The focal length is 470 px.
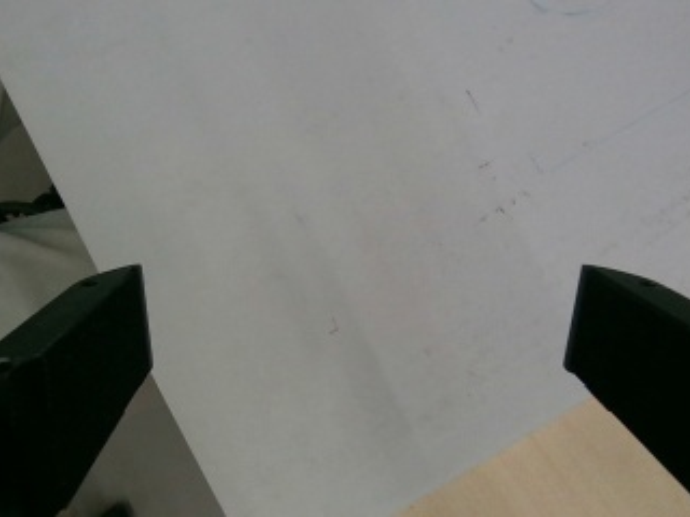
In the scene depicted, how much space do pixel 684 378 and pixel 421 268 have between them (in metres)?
0.19

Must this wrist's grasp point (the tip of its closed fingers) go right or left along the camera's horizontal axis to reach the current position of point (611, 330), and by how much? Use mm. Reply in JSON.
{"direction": "right", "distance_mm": 48}

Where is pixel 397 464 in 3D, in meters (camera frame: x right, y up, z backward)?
(0.028, -0.112, -0.256)

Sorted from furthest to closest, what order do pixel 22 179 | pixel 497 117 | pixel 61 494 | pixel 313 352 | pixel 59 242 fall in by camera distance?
pixel 22 179 → pixel 59 242 → pixel 497 117 → pixel 313 352 → pixel 61 494

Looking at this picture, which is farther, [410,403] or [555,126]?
[555,126]

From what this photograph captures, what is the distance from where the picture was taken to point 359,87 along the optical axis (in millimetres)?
275

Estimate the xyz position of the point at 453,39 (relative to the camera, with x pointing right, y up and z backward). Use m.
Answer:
(0.065, 0.131, -0.283)

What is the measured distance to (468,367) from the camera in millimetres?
265

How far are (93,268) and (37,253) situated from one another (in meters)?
0.05

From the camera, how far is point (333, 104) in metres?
0.27

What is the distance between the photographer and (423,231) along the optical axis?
0.27m

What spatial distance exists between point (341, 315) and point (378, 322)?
21 mm

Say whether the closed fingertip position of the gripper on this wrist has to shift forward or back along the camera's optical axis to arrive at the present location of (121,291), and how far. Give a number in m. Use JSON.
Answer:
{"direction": "back", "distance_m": 0.030}

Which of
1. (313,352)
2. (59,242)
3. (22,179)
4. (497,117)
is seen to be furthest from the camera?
(22,179)

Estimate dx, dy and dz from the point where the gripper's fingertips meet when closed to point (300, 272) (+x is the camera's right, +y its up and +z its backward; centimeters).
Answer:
(-2.6, -0.1, -14.9)

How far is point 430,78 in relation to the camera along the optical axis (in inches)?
11.01

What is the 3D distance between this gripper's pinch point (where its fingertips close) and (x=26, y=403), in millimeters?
70

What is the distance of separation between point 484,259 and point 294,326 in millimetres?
114

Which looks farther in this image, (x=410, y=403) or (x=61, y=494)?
(x=410, y=403)

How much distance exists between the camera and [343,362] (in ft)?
0.85

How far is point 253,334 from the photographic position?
25.7 centimetres

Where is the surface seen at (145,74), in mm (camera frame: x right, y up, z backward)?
(-116, 108, -265)

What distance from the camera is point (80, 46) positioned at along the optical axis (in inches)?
10.38

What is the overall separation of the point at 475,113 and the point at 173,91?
17.7 cm

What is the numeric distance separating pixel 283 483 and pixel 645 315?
219 millimetres

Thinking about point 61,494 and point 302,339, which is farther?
point 302,339

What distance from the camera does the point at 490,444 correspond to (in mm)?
262
